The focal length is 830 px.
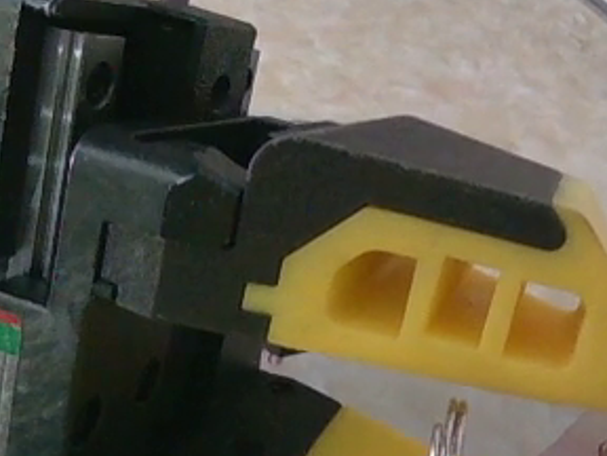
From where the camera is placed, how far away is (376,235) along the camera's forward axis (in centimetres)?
9.9

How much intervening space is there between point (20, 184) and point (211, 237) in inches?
1.07

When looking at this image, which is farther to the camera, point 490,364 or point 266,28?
point 266,28

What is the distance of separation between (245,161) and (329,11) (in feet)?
1.630

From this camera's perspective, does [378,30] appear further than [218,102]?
Yes

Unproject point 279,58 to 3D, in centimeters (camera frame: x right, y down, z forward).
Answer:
(-1.5, -11.2, 55.5)

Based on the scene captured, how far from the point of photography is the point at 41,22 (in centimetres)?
10.3

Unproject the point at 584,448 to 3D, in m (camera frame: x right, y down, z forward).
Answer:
(0.086, 0.068, 0.245)

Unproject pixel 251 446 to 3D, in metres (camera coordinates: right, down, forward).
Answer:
(-0.008, 0.036, 0.139)

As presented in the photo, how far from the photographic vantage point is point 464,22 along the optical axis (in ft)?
2.035

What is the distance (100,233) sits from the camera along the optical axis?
10.2cm

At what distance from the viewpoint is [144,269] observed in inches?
4.00

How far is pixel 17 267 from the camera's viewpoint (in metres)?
0.111

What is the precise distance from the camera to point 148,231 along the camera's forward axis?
9.9cm

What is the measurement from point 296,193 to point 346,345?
0.066ft

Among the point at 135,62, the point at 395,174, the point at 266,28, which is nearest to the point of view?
the point at 395,174

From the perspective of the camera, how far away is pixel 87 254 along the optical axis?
4.04 inches

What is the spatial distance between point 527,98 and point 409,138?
45.9 centimetres

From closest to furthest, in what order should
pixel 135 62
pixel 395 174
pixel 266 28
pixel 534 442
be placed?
pixel 395 174 → pixel 135 62 → pixel 534 442 → pixel 266 28

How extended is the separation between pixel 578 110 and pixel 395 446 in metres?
0.455

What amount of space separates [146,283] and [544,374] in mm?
51

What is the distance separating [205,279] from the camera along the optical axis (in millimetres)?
101

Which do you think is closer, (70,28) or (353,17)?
(70,28)
